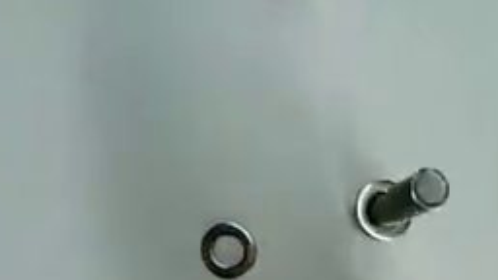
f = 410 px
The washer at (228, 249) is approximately 1.9 cm in width.
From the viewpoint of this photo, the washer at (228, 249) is 14.3 cm away.
